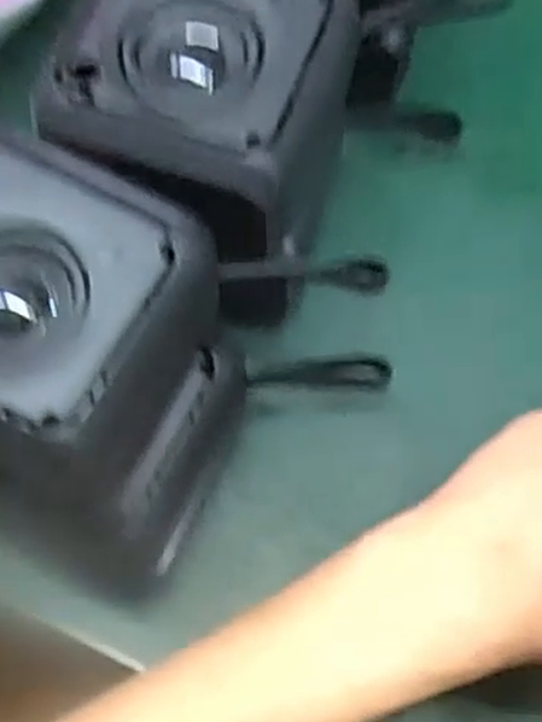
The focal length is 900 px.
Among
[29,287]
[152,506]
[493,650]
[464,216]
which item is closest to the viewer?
[493,650]

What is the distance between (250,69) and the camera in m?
0.302

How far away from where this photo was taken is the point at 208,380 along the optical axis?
0.311 meters

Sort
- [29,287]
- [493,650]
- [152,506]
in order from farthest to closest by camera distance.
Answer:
[152,506] > [29,287] > [493,650]

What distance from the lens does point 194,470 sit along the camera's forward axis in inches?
12.67

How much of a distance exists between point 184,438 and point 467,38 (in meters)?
0.235

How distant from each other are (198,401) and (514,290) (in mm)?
161

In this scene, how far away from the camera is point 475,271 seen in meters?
0.399

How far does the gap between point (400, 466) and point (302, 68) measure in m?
0.162

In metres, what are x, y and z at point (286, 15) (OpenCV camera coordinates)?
(0.004, -0.108, 0.298)

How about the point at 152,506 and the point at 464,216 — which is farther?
the point at 464,216

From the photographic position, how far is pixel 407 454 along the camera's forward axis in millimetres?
375

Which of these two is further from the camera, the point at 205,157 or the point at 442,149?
the point at 442,149

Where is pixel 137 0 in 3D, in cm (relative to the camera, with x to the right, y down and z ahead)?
(-4.3, -11.2, 29.5)

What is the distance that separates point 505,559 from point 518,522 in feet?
0.041

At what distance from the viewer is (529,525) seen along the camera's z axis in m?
0.256

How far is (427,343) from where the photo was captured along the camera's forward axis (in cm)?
39.0

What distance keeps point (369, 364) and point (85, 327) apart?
129 millimetres

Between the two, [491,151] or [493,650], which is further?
[491,151]

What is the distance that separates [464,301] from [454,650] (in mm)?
186

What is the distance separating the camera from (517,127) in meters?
0.412

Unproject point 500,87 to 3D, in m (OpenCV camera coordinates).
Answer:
(0.100, -0.118, 0.417)

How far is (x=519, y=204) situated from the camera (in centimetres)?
40.4
